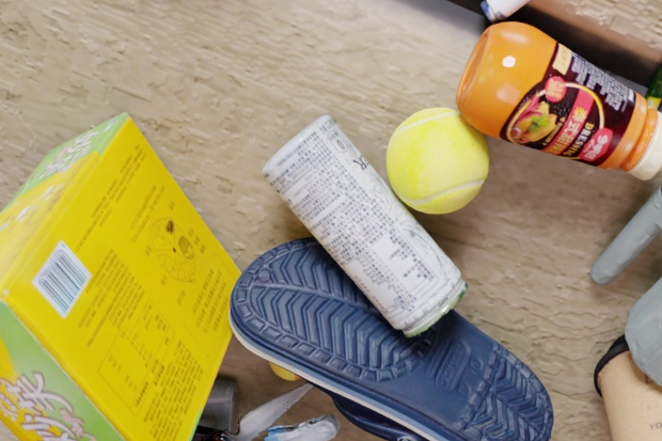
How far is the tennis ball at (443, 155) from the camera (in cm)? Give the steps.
Edges: (437, 107), (437, 214)
Actual size ≈ 6.7 cm
Apparent size = 214 - 107 = 107 px
Focal length ≈ 980 px
Depth = focal length × actual size / apparent size = 980 × 6.7 / 107 = 61.4 cm
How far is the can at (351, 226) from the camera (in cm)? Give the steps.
Edges: (289, 139), (439, 317)
Actual size ≈ 15.1 cm
Apparent size = √((439 - 289)² + (317 - 139)²) = 233 px
Depth = focal length × actual size / apparent size = 980 × 15.1 / 233 = 63.5 cm
